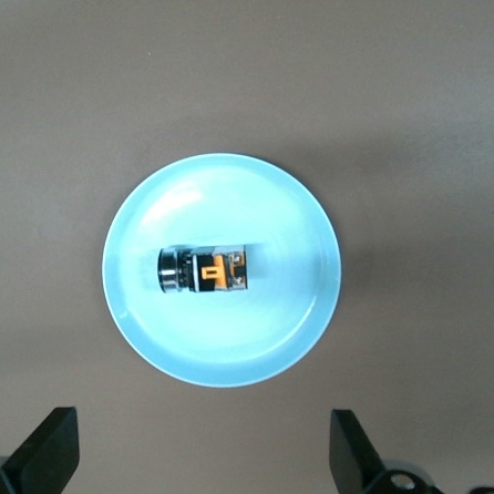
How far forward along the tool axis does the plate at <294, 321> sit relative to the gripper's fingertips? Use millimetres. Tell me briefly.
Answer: The plate at <294, 321>: 190 millimeters.
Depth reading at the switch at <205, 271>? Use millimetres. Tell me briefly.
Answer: The camera is 314 millimeters from the switch at <205, 271>.
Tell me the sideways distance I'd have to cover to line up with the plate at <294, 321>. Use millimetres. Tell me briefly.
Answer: Something like 62 millimeters right.
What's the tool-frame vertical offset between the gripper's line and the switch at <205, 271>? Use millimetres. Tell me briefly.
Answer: 48 millimeters up in the wrist view.
